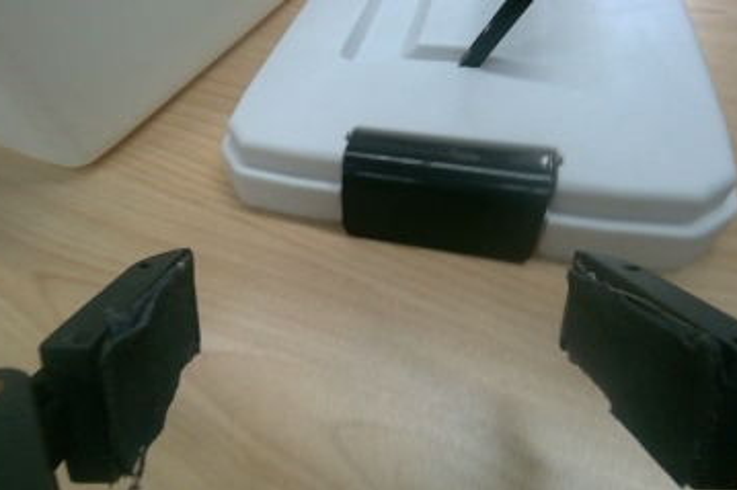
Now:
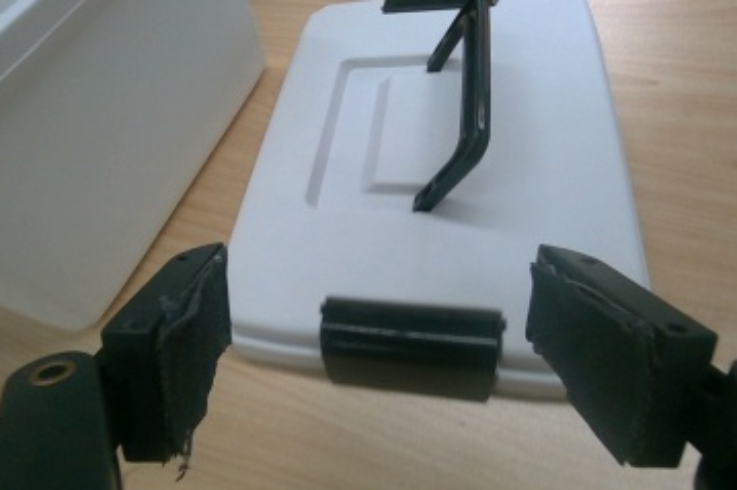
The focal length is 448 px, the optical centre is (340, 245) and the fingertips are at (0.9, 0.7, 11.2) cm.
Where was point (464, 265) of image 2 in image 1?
[514, 111]
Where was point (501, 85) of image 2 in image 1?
out of view
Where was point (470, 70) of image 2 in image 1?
out of view
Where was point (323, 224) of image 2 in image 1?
[358, 72]
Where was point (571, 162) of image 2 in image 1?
[638, 38]
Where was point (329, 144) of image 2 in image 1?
[373, 14]
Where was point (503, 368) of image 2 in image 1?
[555, 212]
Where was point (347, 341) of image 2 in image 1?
[373, 170]
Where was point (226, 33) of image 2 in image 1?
out of view
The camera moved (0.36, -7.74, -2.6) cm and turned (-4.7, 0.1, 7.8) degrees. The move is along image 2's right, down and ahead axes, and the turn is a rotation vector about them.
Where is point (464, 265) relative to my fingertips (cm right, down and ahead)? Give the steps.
Match in image 1: (514, 111)
Lens distortion: small
Corrected for the turn = (514, 111) rotated by (4.7, -0.1, -7.8) degrees = (496, 47)
Disparity in y = 47 - 265 = -218 px
Pixels from centre = 47 - 245 = -198 px
Depth = (focal length × move down - pixels from centre × move ahead) / disparity = (448 × (-7.74) - (-198) × (-2.6)) / (-218) = (-3467.52 - 514.8) / (-218) = -3982.32 / (-218) = 18.3 cm
Right of the camera = (x - centre x) × depth / focal length = (464 - 340) × 18.3 / 448 = 5.1 cm
Down from the camera = (y - centre y) × depth / focal length = (265 - 245) × 18.3 / 448 = 0.8 cm
Offset = (right, down, depth) - fingertips = (5.1, 0.8, 18.3) - (0.9, 0.7, 11.2) = (4.2, 0.1, 7.1) cm
Between the fingers? no
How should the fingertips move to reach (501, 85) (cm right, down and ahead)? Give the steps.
Match in image 1: out of view, so can't triangulate
Depth by eye ≈ 23.1 cm
Right of the camera = (x - centre x) × depth / focal length = (501 - 340) × 23.1 / 448 = 8.3 cm
Down from the camera = (y - centre y) × depth / focal length = (85 - 245) × 23.1 / 448 = -8.2 cm
Offset = (right, down, depth) - fingertips = (8.3, -8.2, 23.1) - (0.9, 0.7, 11.2) = (7.4, -8.9, 11.9) cm
Between the fingers? no
